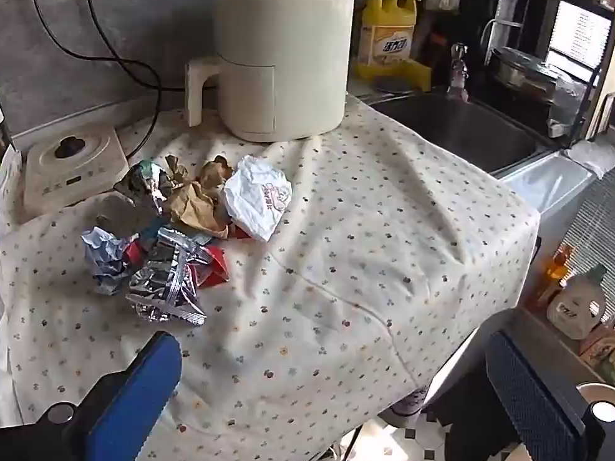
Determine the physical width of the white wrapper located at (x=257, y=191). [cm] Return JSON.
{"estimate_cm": 7.5}
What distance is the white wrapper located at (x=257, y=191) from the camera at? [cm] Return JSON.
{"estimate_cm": 43.2}
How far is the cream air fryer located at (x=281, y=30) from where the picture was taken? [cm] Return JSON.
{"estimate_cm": 48.1}
